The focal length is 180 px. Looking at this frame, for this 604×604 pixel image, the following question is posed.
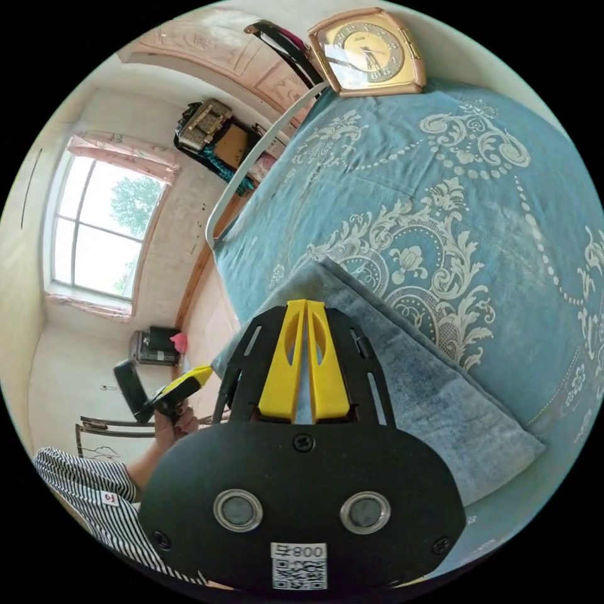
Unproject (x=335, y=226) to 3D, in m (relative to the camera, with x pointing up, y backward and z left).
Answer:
(0.201, -0.409, -0.075)

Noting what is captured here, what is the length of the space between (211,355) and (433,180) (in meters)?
2.859

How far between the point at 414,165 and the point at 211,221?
2.866ft

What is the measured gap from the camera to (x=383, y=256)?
1.050 feet

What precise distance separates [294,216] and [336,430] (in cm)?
58.1

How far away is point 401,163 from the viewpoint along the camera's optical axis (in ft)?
1.011

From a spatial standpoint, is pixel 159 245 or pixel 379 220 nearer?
pixel 379 220

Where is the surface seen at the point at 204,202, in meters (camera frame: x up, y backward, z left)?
(2.095, -2.826, 2.017)

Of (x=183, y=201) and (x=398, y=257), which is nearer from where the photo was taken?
(x=398, y=257)

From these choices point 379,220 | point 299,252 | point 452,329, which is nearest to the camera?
point 452,329

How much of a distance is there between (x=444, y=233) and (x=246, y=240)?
69.4 cm

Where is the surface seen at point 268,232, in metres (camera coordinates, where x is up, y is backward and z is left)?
(0.270, -0.598, 0.135)

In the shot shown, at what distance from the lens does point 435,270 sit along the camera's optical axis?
0.827 ft

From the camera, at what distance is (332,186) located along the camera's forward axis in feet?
1.448

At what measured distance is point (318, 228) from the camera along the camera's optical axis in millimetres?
446

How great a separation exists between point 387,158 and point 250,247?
1.838 feet

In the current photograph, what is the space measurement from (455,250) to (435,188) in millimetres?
149

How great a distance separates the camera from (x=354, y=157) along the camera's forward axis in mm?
404

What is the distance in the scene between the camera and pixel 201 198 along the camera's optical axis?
2.730 m

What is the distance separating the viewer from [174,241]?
293.8 cm

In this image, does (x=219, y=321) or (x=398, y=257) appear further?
(x=219, y=321)

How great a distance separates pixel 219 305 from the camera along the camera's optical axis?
100.41 inches

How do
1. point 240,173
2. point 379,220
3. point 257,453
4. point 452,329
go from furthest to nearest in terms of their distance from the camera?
point 240,173
point 379,220
point 452,329
point 257,453
